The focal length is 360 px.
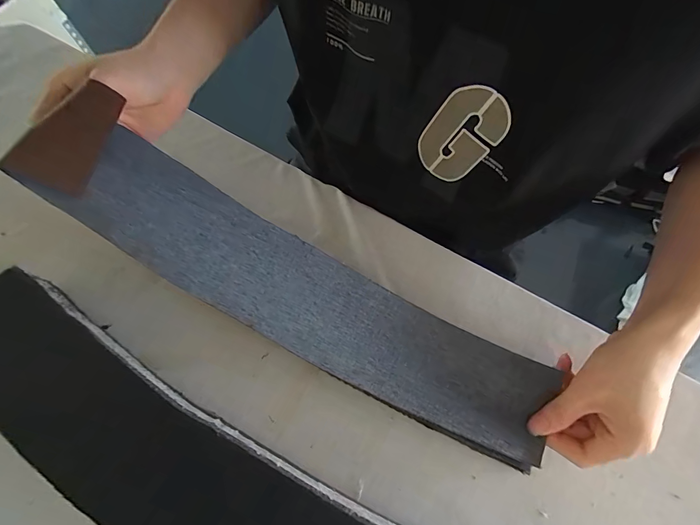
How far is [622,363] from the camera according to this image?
262 mm

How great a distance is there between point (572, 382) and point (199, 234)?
12.88 inches

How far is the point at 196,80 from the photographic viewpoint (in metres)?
0.347

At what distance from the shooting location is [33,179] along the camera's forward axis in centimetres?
26.5

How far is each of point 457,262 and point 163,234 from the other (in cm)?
28.2

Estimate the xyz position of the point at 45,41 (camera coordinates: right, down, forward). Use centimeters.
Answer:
(-46.2, -33.6, 57.6)

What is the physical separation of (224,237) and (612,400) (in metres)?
0.327

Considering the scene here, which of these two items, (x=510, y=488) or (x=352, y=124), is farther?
(x=352, y=124)

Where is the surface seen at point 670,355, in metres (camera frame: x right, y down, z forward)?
(0.237, 0.069, 0.257)

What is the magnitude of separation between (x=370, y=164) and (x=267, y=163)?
0.141 m

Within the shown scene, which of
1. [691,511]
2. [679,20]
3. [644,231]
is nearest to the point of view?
[679,20]

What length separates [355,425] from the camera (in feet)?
1.078

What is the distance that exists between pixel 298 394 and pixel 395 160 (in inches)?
9.89

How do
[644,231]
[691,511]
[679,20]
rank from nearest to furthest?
[679,20] < [691,511] < [644,231]

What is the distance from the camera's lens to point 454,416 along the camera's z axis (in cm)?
29.7

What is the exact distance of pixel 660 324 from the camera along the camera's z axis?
0.849 feet

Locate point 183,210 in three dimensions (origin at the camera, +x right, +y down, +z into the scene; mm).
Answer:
(-137, -43, 303)

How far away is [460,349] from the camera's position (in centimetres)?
32.0

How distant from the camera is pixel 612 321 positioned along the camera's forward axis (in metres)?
1.138

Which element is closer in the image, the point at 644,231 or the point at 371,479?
the point at 371,479

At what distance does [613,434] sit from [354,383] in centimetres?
20.0

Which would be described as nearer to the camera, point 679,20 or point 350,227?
point 679,20

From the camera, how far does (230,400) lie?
33.8cm
